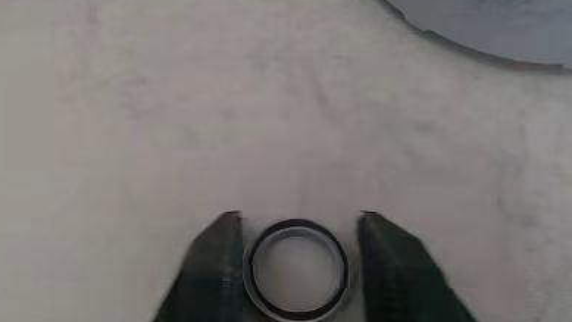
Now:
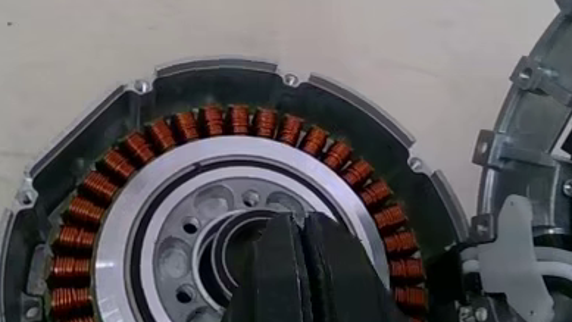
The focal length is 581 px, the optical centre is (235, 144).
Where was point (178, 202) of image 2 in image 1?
out of view
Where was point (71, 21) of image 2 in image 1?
out of view
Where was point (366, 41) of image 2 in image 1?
out of view
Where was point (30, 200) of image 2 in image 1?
out of view
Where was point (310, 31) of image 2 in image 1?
out of view
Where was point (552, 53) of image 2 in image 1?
out of view
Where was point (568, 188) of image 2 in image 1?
out of view
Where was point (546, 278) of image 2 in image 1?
out of view
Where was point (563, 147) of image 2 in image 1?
out of view
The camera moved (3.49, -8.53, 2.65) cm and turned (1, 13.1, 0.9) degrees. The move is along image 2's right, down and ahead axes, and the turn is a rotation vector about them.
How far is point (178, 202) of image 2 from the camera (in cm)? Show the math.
In image 1: out of view, so can't triangulate
Depth ≈ 11.3 cm
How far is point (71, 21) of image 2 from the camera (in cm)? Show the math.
In image 1: out of view, so can't triangulate
Depth ≈ 16.1 cm
